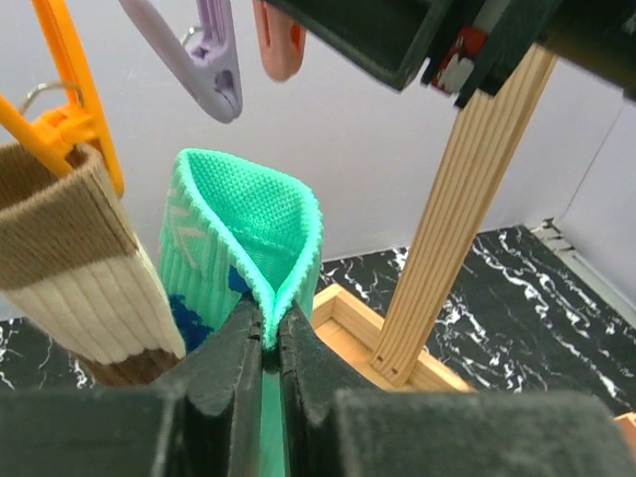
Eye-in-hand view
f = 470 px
Of the spot at (x=142, y=374) and the spot at (x=569, y=344), the one with the larger depth is the spot at (x=569, y=344).
The camera sees the spot at (x=110, y=30) at a depth of 43.3 centimetres.
From the look of it, the spot at (x=311, y=115) is 56.8 centimetres from the camera.
Taking depth into account, the spot at (x=311, y=115) and the spot at (x=340, y=45) are 43.4 centimetres apart.
Between the spot at (x=297, y=359) and the spot at (x=581, y=28), the one more in the foreground is the spot at (x=297, y=359).
The spot at (x=340, y=45) sits 14.4 centimetres from the camera.
The actual distance between the spot at (x=142, y=374) and the spot at (x=569, y=344) is close to 64.2 centimetres.
